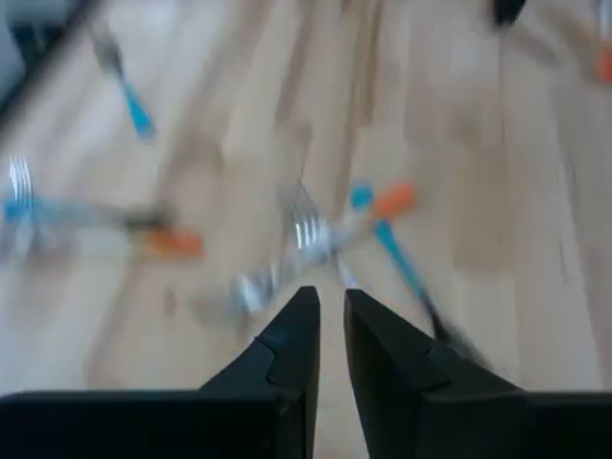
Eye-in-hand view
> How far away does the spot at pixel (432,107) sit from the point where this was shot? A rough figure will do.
About 41 centimetres.
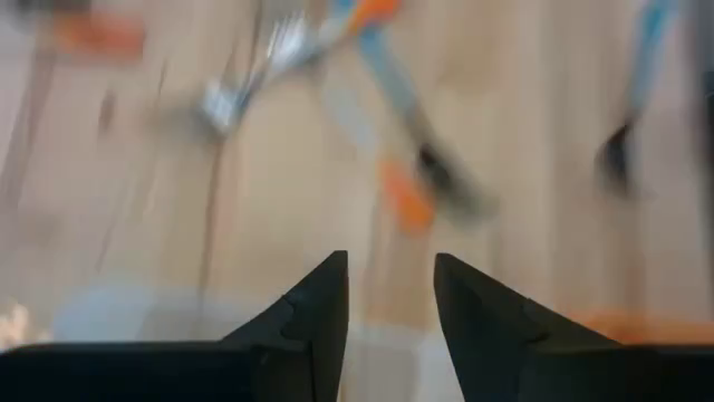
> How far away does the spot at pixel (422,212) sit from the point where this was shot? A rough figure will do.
About 25 centimetres.
